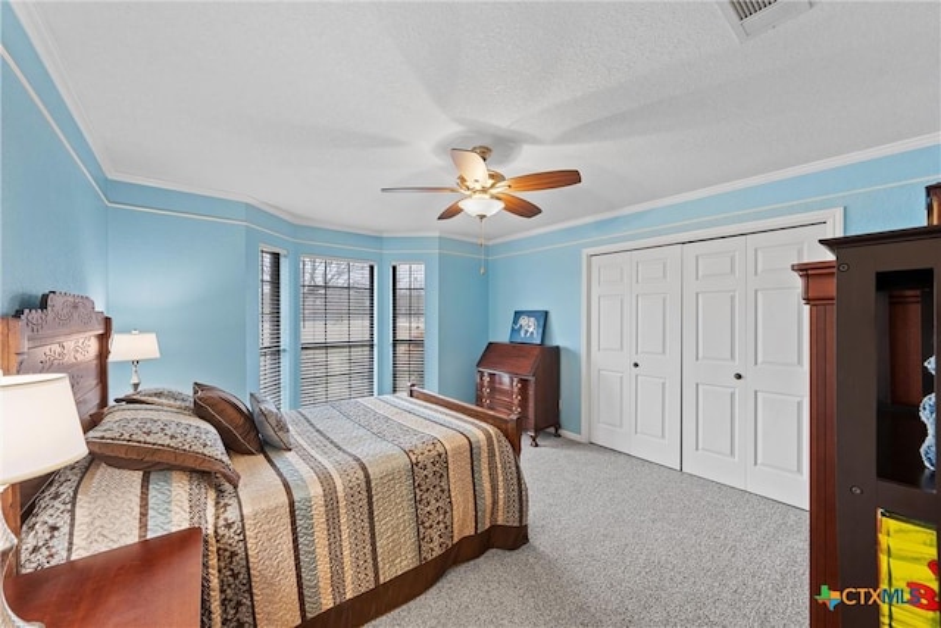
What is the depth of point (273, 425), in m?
2.115
